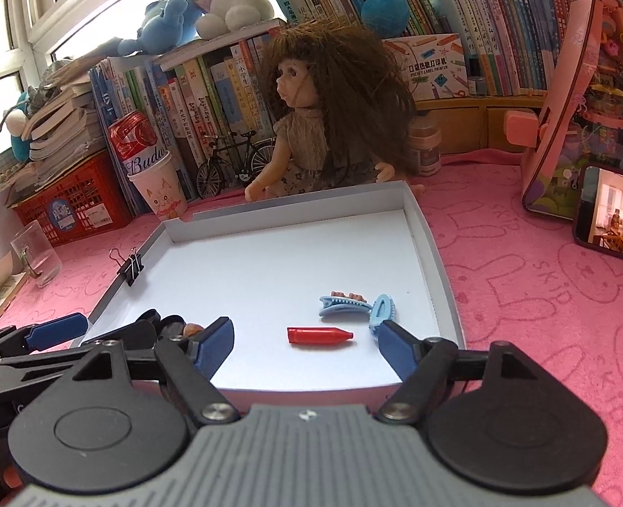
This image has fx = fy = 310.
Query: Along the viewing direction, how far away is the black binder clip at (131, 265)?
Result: 29.5 cm
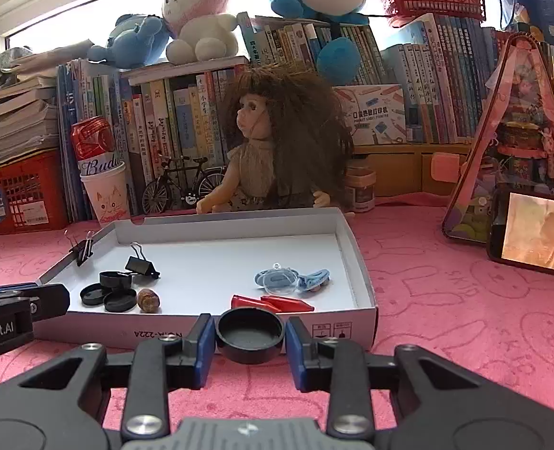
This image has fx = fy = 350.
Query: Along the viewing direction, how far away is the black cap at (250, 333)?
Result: 15.1 cm
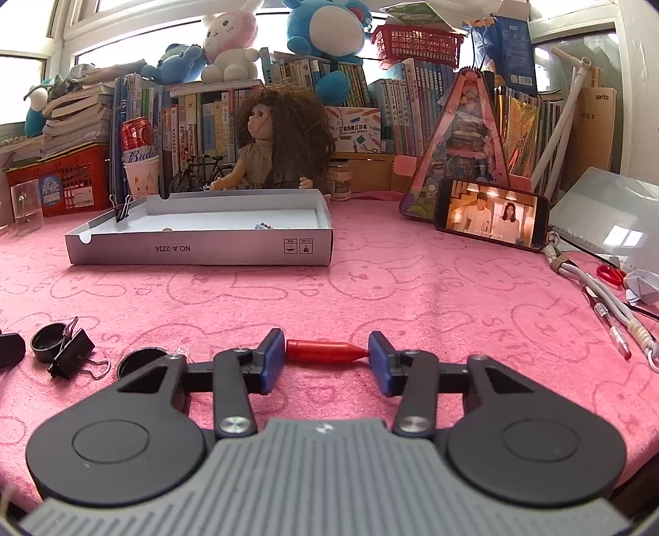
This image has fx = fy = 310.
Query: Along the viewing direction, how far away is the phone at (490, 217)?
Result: 37.9 cm
